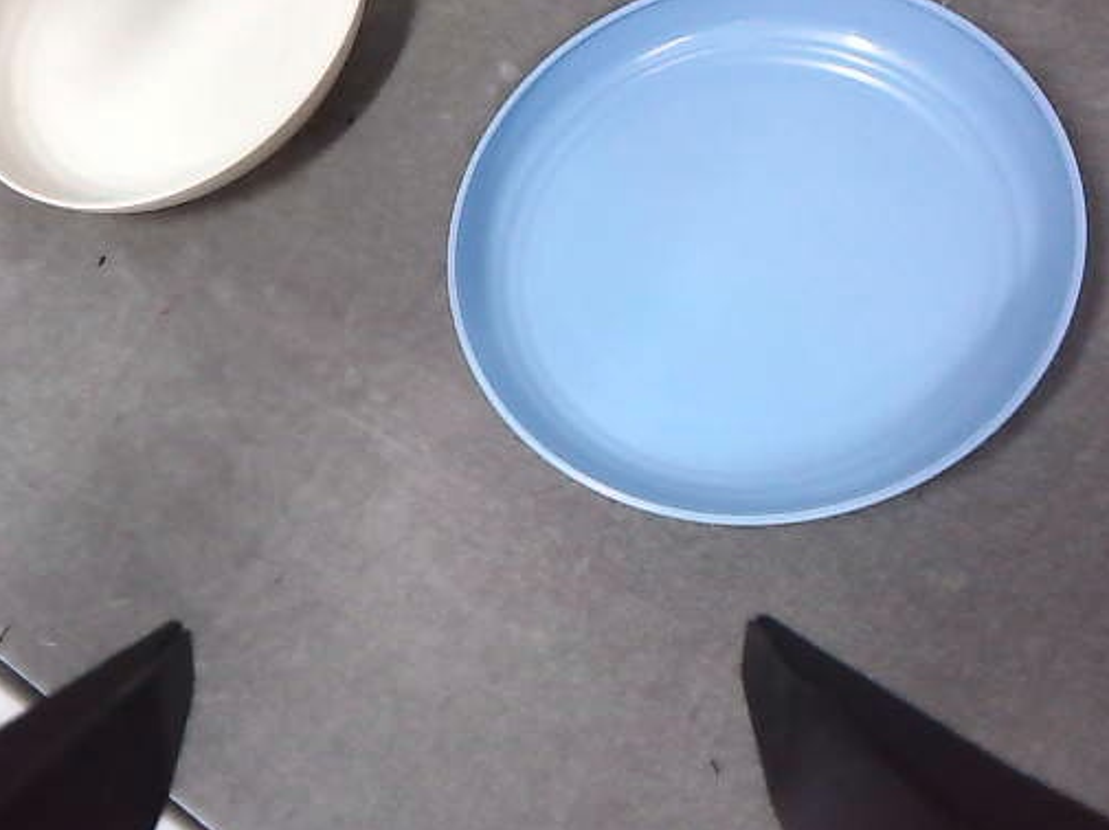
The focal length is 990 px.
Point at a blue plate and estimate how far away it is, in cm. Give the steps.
Location: (769, 244)
Endpoints: (449, 248), (1085, 248)
Size in pixels = 1085 - 449 = 636 px
Actual size ≈ 20.1 cm
Depth = focal length · actual size / size in pixels = 990 · 20.1 / 636 = 31.3 cm
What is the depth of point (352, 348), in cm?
37.8
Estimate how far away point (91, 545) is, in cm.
38.2
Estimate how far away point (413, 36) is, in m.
0.415
